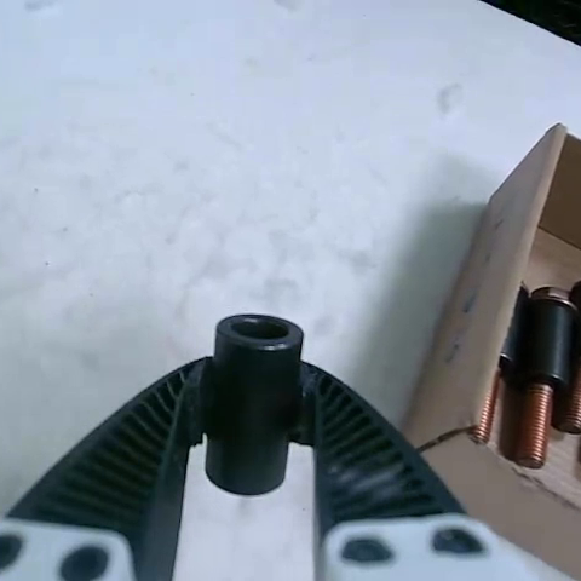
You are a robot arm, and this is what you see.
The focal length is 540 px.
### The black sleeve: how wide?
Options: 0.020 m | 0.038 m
0.020 m

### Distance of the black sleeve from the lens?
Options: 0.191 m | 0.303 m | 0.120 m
0.120 m

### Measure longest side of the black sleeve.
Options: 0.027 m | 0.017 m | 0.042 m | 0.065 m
0.042 m

